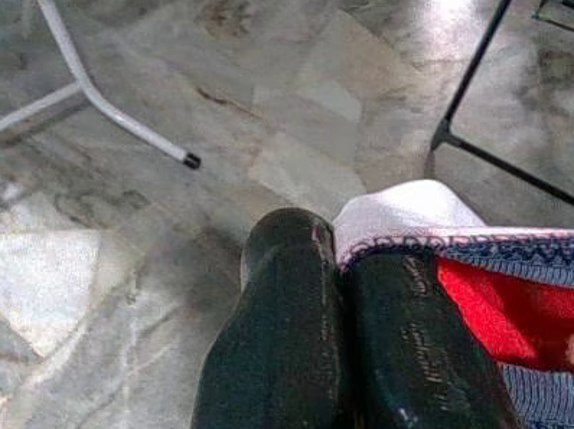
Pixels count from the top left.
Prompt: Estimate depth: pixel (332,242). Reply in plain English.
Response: Roughly 8.8 centimetres from the viewpoint.

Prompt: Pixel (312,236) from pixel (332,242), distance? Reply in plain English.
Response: That's roughly 0.6 centimetres.

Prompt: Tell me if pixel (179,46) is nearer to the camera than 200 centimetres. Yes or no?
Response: yes

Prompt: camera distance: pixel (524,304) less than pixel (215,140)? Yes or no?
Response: yes

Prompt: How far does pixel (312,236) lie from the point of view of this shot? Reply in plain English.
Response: Close to 8.3 centimetres.

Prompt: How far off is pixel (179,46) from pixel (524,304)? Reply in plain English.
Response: About 127.3 centimetres.

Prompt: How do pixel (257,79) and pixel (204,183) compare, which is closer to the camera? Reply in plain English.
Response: Pretty sure it's pixel (204,183).

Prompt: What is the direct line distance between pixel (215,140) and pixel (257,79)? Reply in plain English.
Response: approx 21.2 centimetres

